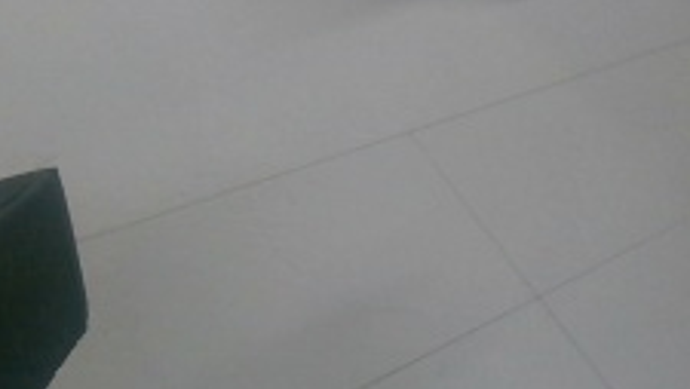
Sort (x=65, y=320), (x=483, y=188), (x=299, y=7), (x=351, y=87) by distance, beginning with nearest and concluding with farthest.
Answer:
(x=65, y=320) < (x=483, y=188) < (x=351, y=87) < (x=299, y=7)

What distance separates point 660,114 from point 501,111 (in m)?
0.087

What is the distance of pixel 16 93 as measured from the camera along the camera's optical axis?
0.275 m

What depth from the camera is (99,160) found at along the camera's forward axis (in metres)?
0.261

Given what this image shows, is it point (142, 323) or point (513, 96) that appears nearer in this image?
point (142, 323)

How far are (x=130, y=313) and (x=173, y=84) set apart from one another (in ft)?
0.367

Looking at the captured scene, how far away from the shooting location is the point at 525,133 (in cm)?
30.9

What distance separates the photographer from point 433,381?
0.732 feet

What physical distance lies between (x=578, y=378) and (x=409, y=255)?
3.00 inches

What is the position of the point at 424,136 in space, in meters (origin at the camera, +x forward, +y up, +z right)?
(0.297, 0.025, 0.036)

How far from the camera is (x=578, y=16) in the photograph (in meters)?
0.374

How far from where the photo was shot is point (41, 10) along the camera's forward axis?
0.307 m

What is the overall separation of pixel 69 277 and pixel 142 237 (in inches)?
6.42

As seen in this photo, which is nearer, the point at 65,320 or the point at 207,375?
the point at 65,320

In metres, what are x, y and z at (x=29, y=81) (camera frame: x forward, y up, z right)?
(0.280, 0.046, -0.128)

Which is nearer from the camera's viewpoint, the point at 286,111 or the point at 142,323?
the point at 142,323

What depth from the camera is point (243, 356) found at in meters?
0.218

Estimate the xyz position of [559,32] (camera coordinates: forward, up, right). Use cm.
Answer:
(36.2, 8.7, 11.6)

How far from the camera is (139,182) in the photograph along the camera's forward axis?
0.257 metres

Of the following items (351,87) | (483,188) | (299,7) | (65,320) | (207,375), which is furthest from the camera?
(299,7)

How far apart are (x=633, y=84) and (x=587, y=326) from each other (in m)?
0.156

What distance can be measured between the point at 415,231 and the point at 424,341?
49 mm

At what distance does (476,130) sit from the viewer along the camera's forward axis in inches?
12.00
